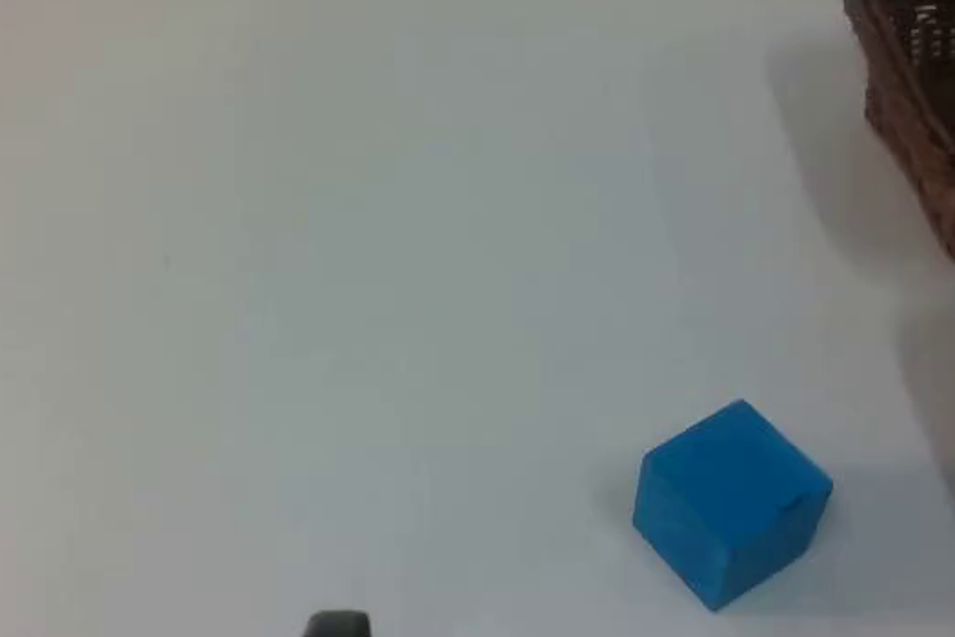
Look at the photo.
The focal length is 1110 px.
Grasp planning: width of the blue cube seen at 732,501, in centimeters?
6.6 centimeters.
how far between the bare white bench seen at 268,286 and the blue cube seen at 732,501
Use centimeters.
25.5 centimeters.
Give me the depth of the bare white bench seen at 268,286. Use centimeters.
55.4 centimeters.
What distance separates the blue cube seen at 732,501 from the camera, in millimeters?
402 millimeters.
